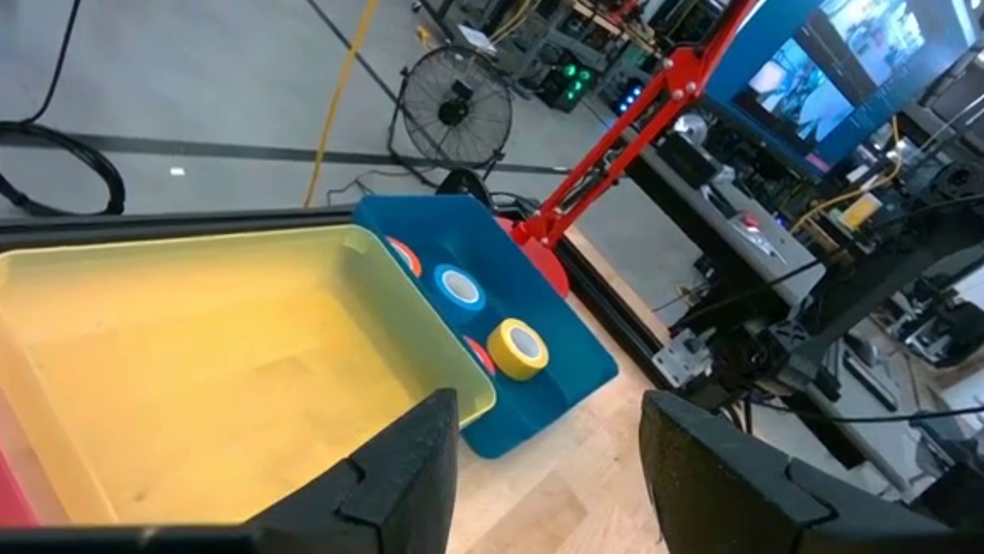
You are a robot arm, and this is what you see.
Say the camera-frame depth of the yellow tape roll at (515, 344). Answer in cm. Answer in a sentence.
The yellow tape roll at (515, 344) sits 54.6 centimeters from the camera.
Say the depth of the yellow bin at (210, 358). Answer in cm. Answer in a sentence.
The yellow bin at (210, 358) sits 36.7 centimeters from the camera.
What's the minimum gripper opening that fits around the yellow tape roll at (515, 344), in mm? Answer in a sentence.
Measured across, the yellow tape roll at (515, 344) comes to 61 millimeters.
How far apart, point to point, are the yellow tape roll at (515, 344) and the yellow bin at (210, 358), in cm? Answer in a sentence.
The direct distance between the yellow tape roll at (515, 344) and the yellow bin at (210, 358) works out to 27.6 centimeters.
